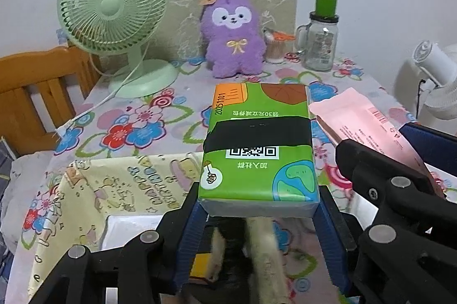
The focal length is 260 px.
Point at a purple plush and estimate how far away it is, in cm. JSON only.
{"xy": [231, 22], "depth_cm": 55.0}
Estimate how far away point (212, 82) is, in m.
0.562
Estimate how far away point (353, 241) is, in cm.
7.0
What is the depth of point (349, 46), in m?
0.761
